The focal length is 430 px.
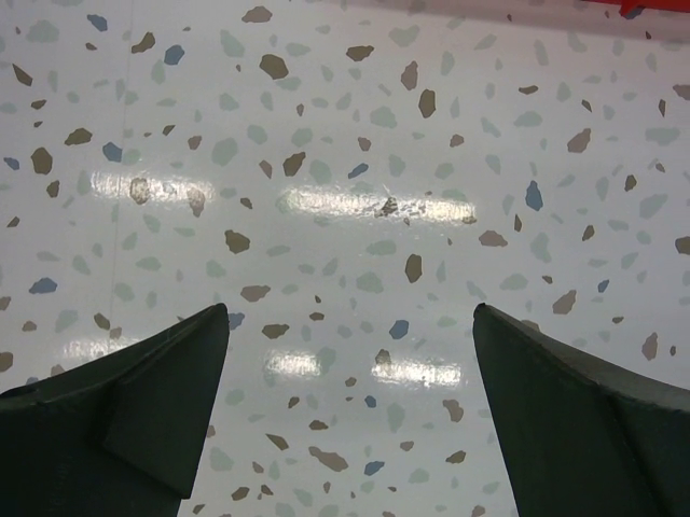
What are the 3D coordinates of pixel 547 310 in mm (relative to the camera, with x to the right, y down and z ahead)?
(143, 34, 312)

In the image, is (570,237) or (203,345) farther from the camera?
(570,237)

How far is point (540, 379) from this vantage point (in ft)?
0.317

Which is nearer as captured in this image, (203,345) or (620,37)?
(203,345)

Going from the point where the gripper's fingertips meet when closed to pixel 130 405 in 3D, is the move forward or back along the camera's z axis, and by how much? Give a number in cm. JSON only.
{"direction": "back", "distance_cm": 6.5}

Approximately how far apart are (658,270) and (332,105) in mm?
271

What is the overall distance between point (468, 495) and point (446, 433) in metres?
0.051

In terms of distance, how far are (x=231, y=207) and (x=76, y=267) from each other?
118 millimetres

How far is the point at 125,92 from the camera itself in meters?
0.297

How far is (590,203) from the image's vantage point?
31.1 cm

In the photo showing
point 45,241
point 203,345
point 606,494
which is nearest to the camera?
point 606,494

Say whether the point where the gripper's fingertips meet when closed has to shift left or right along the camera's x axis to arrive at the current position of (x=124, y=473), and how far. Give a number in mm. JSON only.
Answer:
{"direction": "left", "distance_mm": 44}

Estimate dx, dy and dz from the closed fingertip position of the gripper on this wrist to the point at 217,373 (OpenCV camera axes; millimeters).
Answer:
(-43, 17, -13)

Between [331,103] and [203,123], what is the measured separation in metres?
0.092

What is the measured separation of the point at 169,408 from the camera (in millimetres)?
103

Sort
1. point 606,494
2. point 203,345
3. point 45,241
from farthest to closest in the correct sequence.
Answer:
point 45,241
point 203,345
point 606,494

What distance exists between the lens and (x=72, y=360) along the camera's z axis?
30.0 centimetres

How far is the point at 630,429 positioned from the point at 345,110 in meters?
0.278

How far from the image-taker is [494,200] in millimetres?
308

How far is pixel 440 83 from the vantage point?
305 millimetres

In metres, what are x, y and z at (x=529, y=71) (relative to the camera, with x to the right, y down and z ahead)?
(0.129, -0.141, 0.307)

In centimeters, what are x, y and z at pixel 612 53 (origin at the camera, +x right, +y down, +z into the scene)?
(19.1, -15.6, 30.9)

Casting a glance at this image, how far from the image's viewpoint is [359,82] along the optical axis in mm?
303

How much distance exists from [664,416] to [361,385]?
10.29 inches

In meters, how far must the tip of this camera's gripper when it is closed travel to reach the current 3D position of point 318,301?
0.158

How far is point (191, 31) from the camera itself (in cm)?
29.7

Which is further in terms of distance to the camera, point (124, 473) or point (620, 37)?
point (620, 37)
